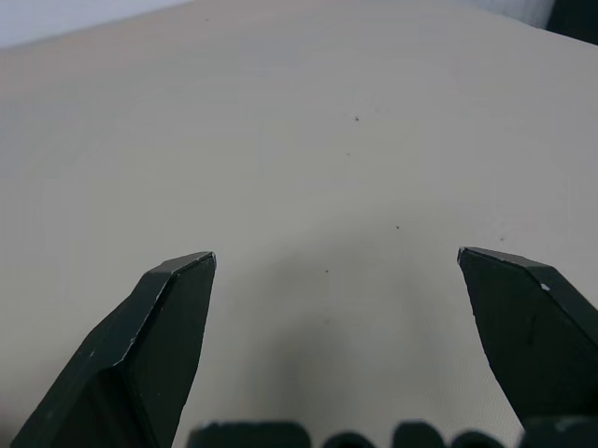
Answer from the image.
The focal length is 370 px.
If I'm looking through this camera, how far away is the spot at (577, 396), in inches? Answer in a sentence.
The camera is separated from the spot at (577, 396) by 2.5 in.
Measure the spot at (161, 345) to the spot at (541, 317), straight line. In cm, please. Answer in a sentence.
The spot at (541, 317) lies at a distance from the spot at (161, 345) of about 7.3 cm.
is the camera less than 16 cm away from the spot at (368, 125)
nope
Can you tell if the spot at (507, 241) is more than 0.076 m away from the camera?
yep
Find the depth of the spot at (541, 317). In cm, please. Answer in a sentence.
From the viewpoint of this photo, the spot at (541, 317) is 7.1 cm away.
